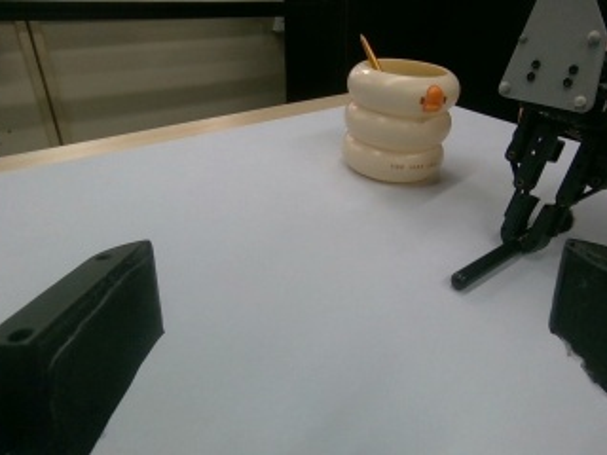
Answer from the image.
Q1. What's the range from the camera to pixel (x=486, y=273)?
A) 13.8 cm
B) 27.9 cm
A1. B)

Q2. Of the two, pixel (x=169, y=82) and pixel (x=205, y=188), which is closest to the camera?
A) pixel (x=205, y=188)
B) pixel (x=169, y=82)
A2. A)

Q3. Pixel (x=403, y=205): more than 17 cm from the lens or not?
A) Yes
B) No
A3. A)

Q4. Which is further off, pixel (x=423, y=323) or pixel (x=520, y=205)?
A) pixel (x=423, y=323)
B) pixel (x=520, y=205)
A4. B)

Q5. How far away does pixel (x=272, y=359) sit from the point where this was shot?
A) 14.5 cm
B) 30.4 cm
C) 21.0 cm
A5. C)

